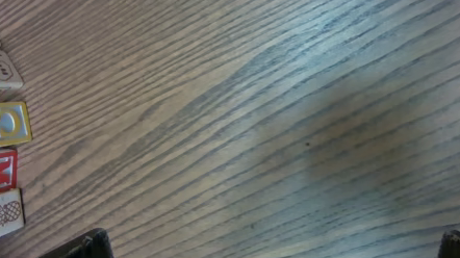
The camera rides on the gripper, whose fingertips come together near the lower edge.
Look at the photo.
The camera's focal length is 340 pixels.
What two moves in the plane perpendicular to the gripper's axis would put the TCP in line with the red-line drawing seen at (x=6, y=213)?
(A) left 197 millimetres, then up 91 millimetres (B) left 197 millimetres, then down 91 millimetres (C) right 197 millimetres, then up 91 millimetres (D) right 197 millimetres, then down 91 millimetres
(B)
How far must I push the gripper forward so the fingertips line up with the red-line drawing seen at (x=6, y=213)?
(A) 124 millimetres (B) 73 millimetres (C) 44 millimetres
(A)
